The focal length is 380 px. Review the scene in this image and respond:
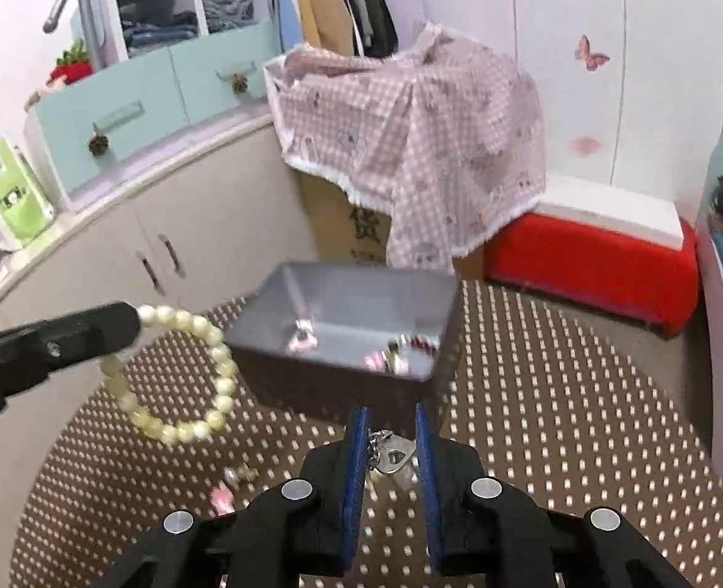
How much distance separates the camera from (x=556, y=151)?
1278mm

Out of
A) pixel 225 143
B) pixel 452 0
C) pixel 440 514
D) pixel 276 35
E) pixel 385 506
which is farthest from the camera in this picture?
pixel 452 0

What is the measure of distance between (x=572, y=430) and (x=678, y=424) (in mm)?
88

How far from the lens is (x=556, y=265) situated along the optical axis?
118.5cm

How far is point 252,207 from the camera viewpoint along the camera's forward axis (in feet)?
3.356

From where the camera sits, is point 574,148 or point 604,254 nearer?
point 604,254

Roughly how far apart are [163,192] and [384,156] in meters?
0.518

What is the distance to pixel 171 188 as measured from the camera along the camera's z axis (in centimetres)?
81.0

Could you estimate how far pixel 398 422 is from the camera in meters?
0.229

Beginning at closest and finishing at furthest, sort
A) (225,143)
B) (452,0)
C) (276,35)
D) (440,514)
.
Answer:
(440,514) < (225,143) < (276,35) < (452,0)

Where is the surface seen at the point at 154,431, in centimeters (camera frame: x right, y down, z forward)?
(-9.7, 6.1, 15.2)

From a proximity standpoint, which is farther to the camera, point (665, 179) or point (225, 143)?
point (665, 179)

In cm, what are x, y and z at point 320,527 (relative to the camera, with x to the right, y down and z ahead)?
(-0.9, 4.7, 6.8)

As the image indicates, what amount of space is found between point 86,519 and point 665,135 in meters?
1.677

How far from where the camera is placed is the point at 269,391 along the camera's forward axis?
26.3 centimetres

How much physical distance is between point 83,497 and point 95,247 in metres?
0.634

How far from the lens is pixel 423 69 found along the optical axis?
3.120ft

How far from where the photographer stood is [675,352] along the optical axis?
1.001 metres

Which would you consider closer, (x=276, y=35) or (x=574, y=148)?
(x=276, y=35)

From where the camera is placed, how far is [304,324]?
33.7 cm

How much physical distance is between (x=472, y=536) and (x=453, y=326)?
184mm

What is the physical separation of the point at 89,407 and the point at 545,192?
1331mm

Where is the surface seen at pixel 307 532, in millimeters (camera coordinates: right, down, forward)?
(-12, 48, 66)
